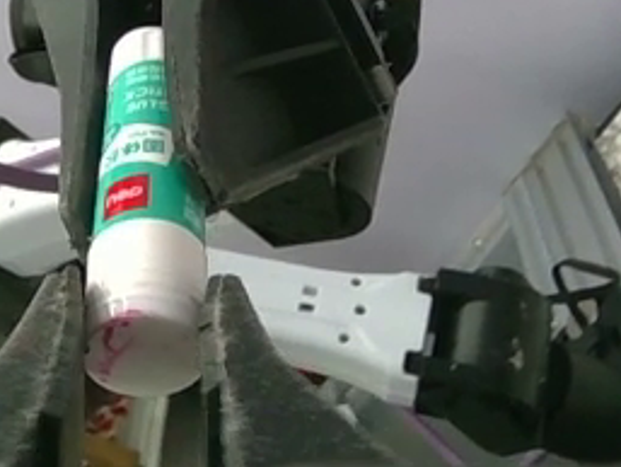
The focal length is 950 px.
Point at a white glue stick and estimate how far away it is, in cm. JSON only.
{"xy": [146, 264], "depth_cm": 14.3}
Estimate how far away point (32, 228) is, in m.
0.505
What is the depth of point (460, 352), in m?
0.506
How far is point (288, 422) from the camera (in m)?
0.086
